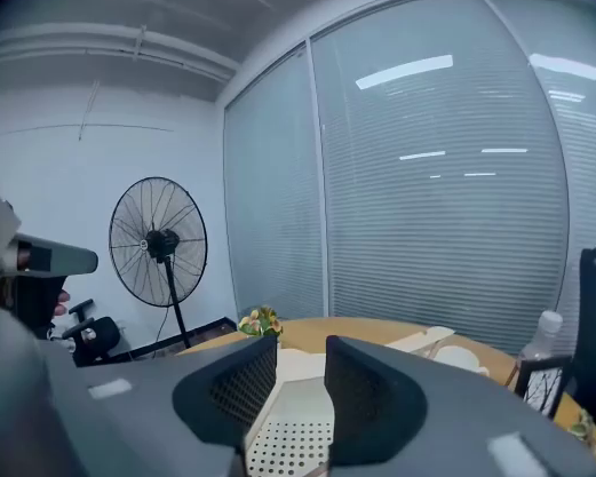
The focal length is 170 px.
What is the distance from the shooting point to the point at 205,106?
1.549 metres

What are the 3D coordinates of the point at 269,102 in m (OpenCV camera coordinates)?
(-0.205, -0.956, 1.055)

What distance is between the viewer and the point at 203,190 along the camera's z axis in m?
1.536

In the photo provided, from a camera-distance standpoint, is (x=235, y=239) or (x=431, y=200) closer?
(x=431, y=200)

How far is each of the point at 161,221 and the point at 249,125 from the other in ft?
3.073

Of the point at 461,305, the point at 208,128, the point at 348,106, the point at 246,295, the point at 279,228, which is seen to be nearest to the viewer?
the point at 461,305

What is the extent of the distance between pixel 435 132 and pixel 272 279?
1.184 meters

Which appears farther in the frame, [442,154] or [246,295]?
[246,295]

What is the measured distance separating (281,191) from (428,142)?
783mm

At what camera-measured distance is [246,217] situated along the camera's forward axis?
1.313 metres

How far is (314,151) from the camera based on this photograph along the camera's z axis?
2.815 feet

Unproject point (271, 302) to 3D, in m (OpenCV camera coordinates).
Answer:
(-0.195, 0.466, 1.204)

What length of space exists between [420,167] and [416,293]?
0.493 meters

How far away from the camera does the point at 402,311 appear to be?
62.4 centimetres

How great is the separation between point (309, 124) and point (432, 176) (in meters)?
0.672

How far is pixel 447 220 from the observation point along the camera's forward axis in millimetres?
503

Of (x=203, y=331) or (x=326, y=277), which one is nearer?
(x=326, y=277)

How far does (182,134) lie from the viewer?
4.632 feet

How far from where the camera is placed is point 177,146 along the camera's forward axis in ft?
4.550

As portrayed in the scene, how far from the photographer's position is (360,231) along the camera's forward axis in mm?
735

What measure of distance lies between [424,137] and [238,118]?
142.9 cm

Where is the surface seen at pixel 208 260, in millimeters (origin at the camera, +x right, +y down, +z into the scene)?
(-833, 192, 1513)

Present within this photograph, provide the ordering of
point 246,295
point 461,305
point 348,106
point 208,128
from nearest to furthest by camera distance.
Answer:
point 461,305, point 348,106, point 246,295, point 208,128
